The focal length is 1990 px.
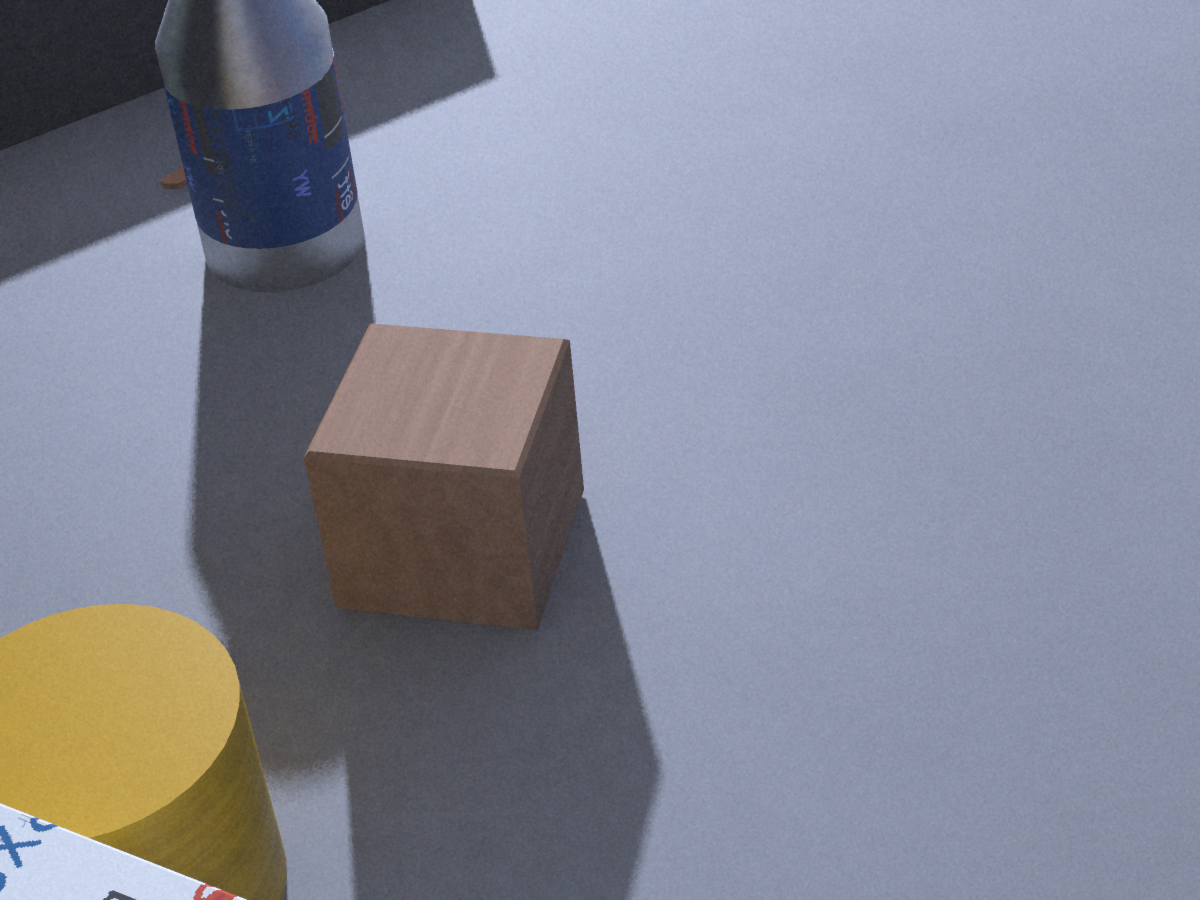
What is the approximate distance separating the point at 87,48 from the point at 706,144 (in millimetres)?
199

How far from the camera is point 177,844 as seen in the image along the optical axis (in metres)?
0.36

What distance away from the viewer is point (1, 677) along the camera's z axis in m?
0.38

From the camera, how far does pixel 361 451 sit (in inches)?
16.93

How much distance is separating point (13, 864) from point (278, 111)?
0.829ft

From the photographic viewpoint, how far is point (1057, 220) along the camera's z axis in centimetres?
56.3

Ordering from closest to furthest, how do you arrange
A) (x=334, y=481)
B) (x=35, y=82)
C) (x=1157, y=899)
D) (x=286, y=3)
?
(x=1157, y=899), (x=334, y=481), (x=286, y=3), (x=35, y=82)

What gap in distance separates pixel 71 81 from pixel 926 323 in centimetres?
28.7

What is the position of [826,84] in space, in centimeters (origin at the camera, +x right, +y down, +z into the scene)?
(7.1, -11.5, 62.7)

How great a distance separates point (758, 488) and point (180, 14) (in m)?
0.20

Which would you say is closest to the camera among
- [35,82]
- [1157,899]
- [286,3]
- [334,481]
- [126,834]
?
[126,834]

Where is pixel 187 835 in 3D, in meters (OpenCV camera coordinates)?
(-0.075, 0.070, 0.361)

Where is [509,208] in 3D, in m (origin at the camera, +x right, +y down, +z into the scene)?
(-0.027, -0.071, 0.586)

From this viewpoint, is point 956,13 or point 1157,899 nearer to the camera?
point 1157,899

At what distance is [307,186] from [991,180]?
0.649 ft

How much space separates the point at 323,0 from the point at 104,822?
0.39 metres

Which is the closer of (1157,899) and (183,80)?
(1157,899)

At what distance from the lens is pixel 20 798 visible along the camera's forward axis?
14.02 inches

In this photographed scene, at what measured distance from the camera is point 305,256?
55.6 cm

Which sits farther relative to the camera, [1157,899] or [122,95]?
[122,95]

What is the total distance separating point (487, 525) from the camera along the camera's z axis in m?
0.43

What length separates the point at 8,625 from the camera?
46.6 cm

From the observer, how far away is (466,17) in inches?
26.62
